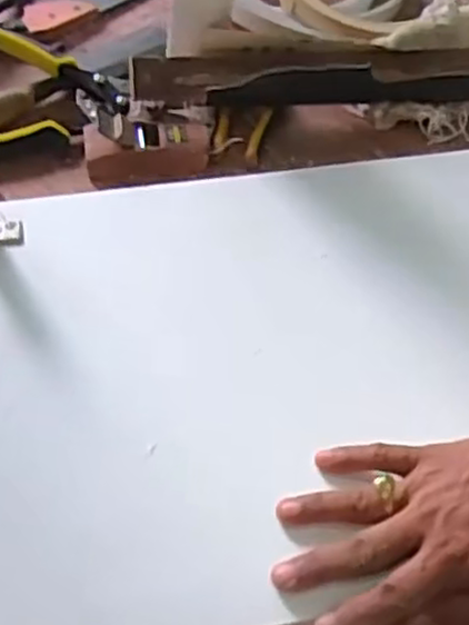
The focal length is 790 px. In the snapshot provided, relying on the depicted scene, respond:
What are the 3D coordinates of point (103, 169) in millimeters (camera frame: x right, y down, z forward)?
(-113, -123, 672)

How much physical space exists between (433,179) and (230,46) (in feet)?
0.727

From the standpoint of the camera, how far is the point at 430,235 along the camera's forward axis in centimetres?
67.5

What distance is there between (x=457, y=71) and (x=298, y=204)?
0.241m

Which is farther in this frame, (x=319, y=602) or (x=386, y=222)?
(x=386, y=222)

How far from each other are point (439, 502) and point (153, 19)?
603 mm

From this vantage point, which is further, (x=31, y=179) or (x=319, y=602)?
(x=31, y=179)

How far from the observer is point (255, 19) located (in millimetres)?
799

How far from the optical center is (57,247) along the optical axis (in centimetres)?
60.9

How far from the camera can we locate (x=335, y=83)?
28.75 inches

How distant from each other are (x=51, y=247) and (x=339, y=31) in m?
0.386

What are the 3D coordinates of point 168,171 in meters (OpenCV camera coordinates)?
(-0.058, -0.124, 0.686)

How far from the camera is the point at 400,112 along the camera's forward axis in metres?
0.762

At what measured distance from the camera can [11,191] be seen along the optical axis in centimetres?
66.0

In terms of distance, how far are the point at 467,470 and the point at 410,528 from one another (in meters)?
0.048

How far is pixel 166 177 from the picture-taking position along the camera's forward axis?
0.686 m

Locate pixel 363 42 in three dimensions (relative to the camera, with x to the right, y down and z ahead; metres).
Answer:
(0.127, -0.264, 0.764)

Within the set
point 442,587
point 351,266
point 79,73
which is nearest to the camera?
point 442,587

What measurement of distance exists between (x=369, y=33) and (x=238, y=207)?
269mm

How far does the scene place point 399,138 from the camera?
76.8cm

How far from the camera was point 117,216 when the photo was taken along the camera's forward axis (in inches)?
24.76

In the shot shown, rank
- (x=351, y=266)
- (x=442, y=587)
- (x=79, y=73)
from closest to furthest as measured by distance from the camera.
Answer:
(x=442, y=587), (x=351, y=266), (x=79, y=73)
